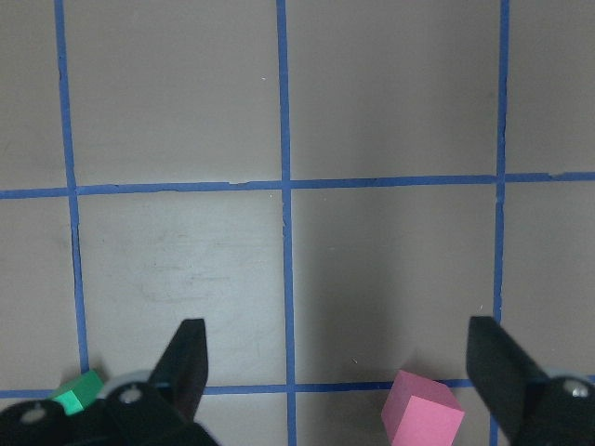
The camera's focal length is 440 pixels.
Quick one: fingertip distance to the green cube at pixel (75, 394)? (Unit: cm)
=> 41.2 cm
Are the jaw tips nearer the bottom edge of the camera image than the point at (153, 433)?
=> no
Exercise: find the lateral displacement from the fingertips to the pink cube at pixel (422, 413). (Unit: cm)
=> 10.3 cm to the right
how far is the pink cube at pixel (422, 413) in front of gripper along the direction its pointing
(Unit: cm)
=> 24.9 cm
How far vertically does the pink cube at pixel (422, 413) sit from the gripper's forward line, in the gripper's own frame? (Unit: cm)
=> 21.2 cm down
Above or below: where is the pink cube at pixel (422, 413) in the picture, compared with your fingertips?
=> below
